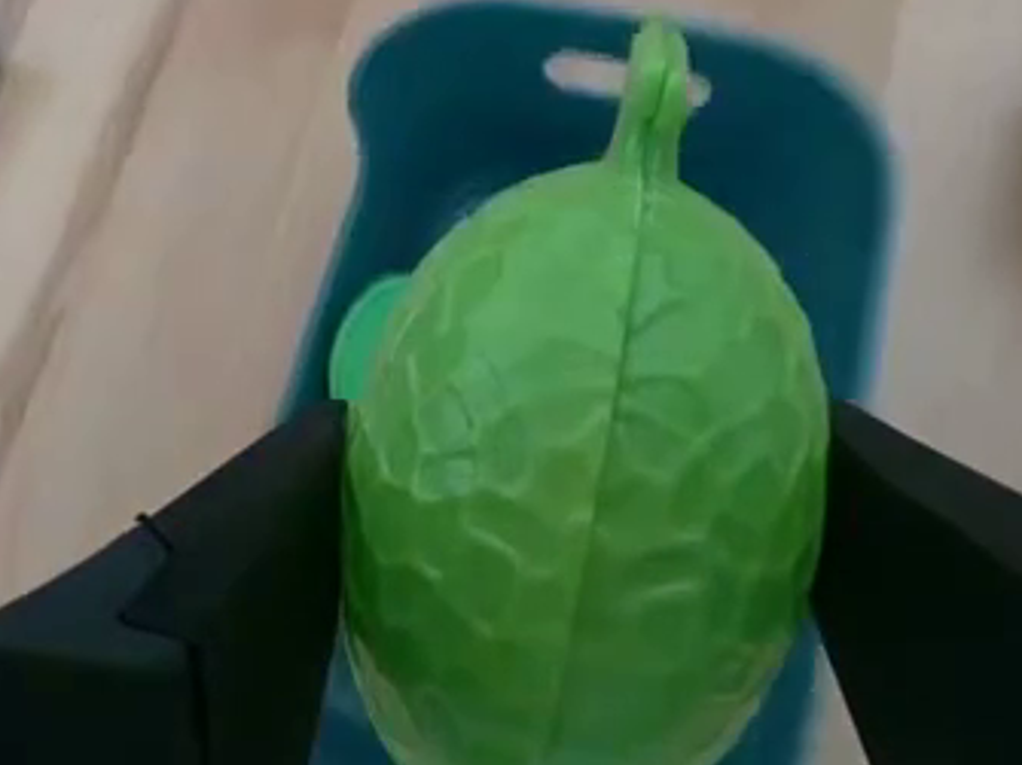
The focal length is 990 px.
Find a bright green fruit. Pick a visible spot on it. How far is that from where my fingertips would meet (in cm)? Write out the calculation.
Where the fingertips would meet: at (565, 437), depth ≈ 10.9 cm
Bright green fruit: at (584, 473), depth ≈ 7.7 cm
Forward = object depth - fingertip depth = 7.7 - 10.9 = -3.2 cm
Right of the fingertips ≈ -0.2 cm
Down from the fingertips ≈ -0.3 cm
Distance = √(forward² + right² + down²) = √((-3.2)² + (-0.2)² + (-0.3)²) = 3.2 cm
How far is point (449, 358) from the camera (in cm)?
8.2
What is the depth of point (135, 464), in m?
0.233
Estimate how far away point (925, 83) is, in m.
0.239
